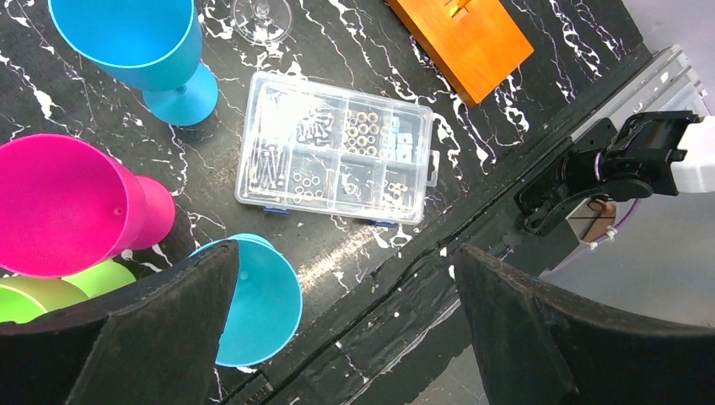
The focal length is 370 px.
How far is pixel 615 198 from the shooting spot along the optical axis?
424mm

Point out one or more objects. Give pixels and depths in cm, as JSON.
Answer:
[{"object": "pink cup", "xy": [59, 207], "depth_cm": 26.9}]

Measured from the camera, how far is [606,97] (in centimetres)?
53.7

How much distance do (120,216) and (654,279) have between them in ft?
2.32

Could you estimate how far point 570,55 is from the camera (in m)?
0.52

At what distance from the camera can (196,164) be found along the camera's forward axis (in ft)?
1.27

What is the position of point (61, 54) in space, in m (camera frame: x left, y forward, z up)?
(0.288, 0.357, 0.150)

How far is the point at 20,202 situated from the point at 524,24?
585 mm

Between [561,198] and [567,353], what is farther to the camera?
[561,198]

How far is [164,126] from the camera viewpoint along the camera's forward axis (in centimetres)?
38.0

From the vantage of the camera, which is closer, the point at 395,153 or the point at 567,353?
the point at 567,353

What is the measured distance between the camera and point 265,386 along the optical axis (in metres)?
0.40

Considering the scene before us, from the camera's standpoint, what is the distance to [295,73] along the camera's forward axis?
0.42 meters

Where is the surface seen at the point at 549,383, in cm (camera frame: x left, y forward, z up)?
(-4.4, 7.9, -3.9)

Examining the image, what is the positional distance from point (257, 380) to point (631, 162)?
0.47 metres

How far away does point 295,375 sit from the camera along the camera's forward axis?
0.41m

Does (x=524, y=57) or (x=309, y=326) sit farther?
(x=524, y=57)

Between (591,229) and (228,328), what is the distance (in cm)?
50.3
